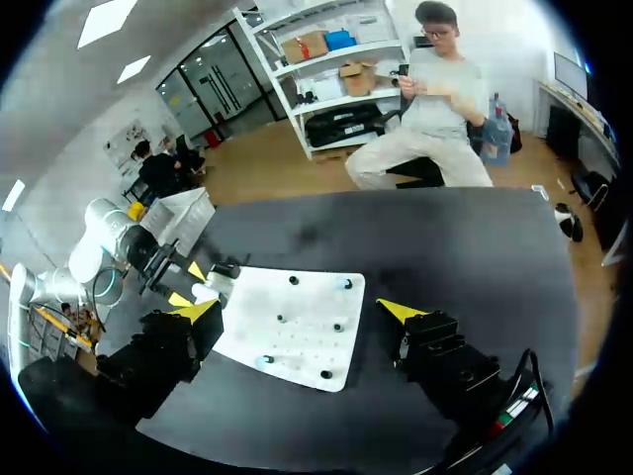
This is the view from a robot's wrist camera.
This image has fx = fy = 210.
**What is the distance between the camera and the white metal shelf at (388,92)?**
1301 mm.

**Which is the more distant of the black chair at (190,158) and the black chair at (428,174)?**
The black chair at (190,158).

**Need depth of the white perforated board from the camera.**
256 mm.

